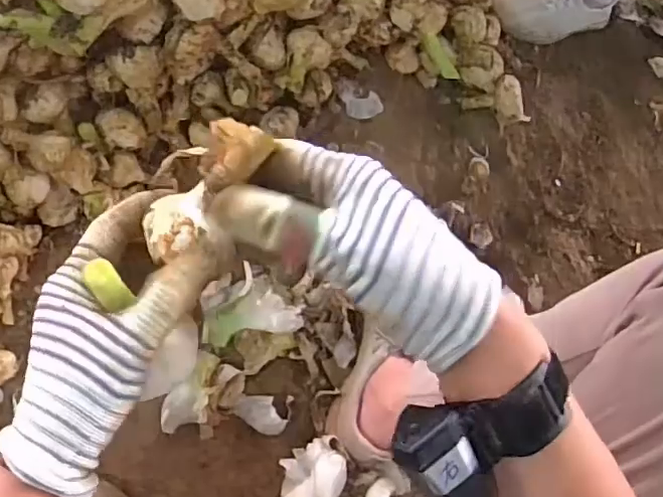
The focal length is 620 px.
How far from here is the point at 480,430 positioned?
0.295m

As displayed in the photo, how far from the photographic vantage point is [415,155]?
761 mm

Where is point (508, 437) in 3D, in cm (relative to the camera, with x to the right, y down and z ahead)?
(9.4, 8.7, 29.4)

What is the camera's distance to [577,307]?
45.1cm

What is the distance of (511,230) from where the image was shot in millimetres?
784

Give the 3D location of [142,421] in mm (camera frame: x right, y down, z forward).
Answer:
(-215, 200, 666)

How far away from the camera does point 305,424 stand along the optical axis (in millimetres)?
695

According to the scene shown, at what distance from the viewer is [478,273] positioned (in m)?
0.284

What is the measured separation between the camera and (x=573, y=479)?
27.7 centimetres

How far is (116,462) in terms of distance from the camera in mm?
662

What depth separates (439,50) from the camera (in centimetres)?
73.2
